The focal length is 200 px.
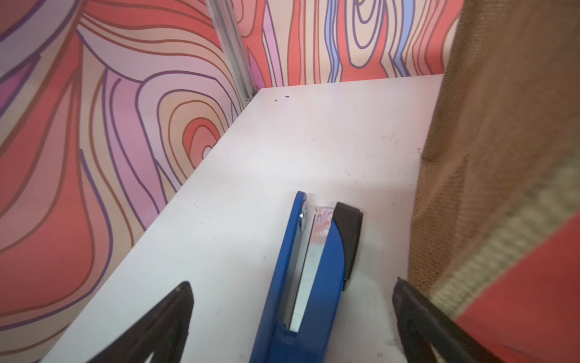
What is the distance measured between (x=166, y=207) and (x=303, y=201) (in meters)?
0.192

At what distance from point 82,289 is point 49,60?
23.7cm

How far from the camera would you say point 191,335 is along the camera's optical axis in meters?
0.161

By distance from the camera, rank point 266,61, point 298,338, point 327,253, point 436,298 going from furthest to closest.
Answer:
point 266,61 > point 327,253 > point 298,338 > point 436,298

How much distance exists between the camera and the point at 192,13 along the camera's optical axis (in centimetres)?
36.2

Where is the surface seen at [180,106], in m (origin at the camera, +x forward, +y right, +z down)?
(0.349, -0.191, -0.115)

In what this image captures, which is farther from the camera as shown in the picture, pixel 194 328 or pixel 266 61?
pixel 266 61

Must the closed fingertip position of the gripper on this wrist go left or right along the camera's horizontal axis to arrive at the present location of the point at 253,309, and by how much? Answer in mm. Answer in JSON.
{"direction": "left", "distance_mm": 31}

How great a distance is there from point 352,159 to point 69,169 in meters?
0.325

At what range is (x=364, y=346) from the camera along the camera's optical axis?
135 mm

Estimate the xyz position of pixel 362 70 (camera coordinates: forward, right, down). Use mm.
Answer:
(423, 150, -211)

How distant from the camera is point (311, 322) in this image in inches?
5.09

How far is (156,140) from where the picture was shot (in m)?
0.314

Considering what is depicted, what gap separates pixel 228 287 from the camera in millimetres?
180

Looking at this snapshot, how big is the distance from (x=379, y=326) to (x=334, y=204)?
0.104m

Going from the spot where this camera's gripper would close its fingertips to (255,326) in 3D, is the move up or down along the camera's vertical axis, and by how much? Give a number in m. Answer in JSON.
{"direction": "down", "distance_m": 0.056}

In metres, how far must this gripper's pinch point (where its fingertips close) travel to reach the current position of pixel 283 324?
0.054

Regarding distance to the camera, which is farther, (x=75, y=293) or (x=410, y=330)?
(x=75, y=293)

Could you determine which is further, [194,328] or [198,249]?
[198,249]

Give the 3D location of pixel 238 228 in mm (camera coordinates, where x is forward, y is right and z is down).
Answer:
(222, -58, 52)

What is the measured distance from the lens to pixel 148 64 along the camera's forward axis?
0.974ft

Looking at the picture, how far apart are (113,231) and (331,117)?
34.6 centimetres

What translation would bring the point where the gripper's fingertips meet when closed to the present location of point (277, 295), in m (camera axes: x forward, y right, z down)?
(0.042, -0.009, 0.024)

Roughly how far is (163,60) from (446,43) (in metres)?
0.479

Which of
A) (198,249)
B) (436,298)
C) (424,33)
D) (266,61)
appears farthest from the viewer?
(266,61)

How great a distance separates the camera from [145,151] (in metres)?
0.298

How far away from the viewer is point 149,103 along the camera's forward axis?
30.1 centimetres
